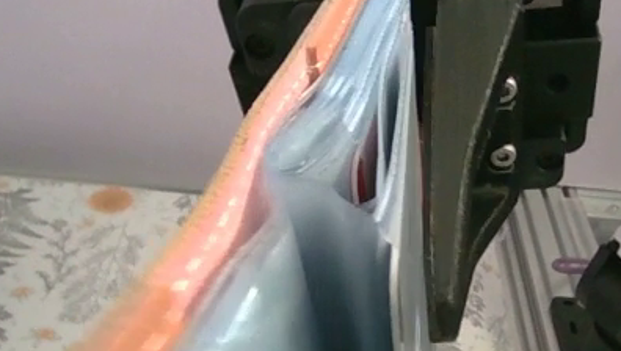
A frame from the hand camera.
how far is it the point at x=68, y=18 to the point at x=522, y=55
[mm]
694 millimeters.

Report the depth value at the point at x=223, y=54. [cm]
79.0 centimeters.

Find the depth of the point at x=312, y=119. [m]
0.094 meters.

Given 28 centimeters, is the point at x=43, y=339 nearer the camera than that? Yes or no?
No.

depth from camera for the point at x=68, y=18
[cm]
78.2 centimeters.

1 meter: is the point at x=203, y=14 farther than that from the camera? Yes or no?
No.

